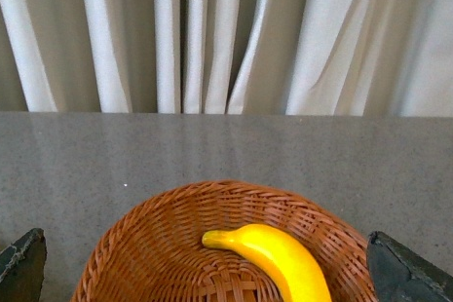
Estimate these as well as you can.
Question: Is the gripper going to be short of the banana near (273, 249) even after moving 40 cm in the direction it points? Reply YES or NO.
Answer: NO

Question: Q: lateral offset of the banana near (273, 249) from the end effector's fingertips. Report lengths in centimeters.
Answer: 7.7 cm to the right

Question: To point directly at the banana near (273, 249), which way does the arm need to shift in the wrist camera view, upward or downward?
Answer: down

